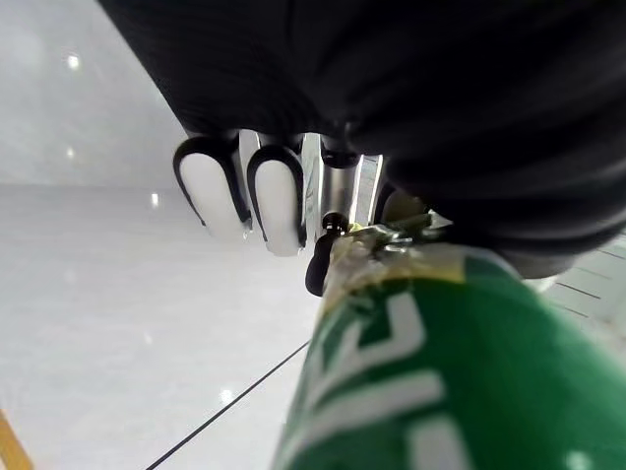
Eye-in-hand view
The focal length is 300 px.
**Farther one, point x=412, y=225 or point x=586, y=408?**
Point x=412, y=225.

**Farther one, point x=183, y=186 or point x=504, y=441?**
Point x=183, y=186.

**Farther one, point x=234, y=398 or point x=382, y=188?**
Point x=234, y=398.

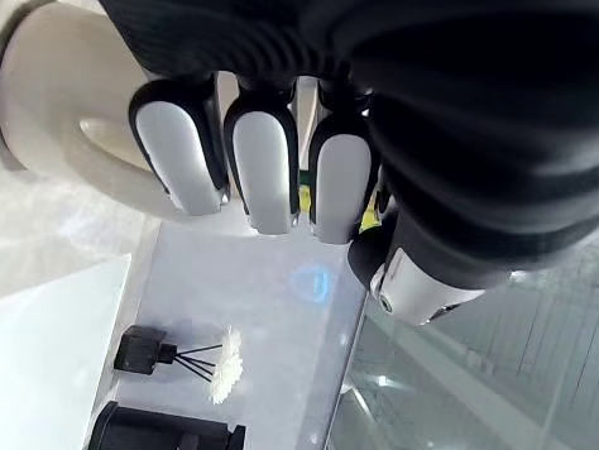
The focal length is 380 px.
**Farther one, point x=339, y=142 or point x=506, y=215?**
Point x=339, y=142.

**Farther one, point x=578, y=14 or point x=331, y=225?**
Point x=331, y=225.

**Farther one, point x=511, y=206 or point x=284, y=138?**
Point x=284, y=138.

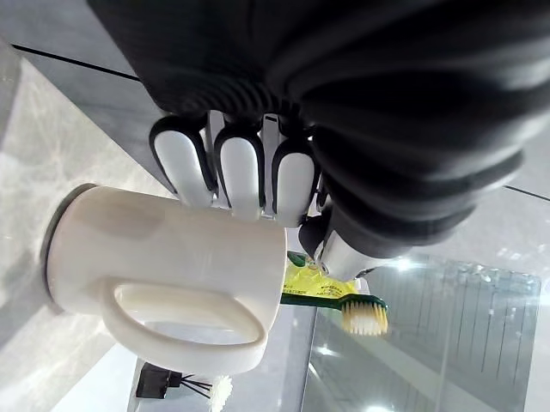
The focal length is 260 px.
**Farther one, point x=166, y=276 or point x=224, y=75?**
Point x=166, y=276.

**Farther one, point x=189, y=247 or point x=177, y=75?**
Point x=189, y=247.

**Farther one, point x=367, y=197 or point x=98, y=275?**
Point x=98, y=275.

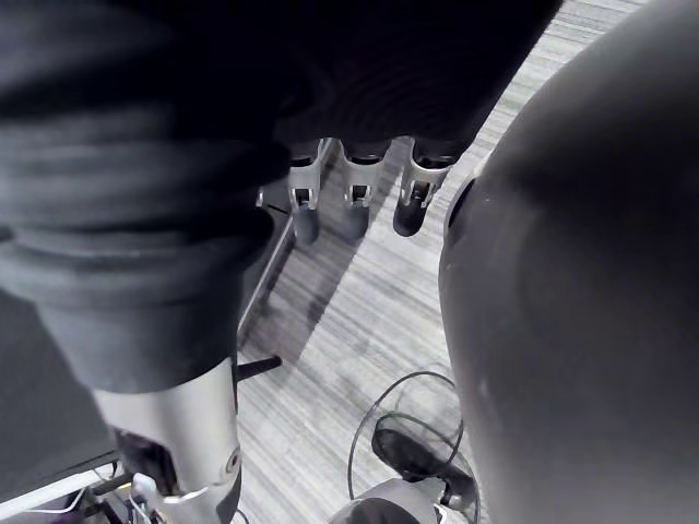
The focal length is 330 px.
**Farther one, point x=101, y=450 or point x=81, y=194?**
Point x=101, y=450.

**Farther one, point x=602, y=428 or point x=402, y=362?**
Point x=402, y=362.

**Farther one, point x=309, y=371 or point x=422, y=63?**
Point x=309, y=371.

